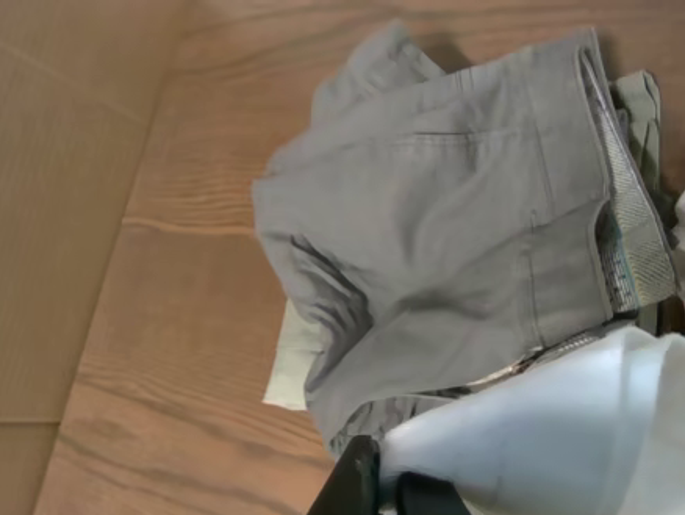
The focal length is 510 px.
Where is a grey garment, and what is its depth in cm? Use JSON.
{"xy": [435, 194], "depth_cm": 35.6}
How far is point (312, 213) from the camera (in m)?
0.386
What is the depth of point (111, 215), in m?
0.629
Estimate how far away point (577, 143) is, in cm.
30.9
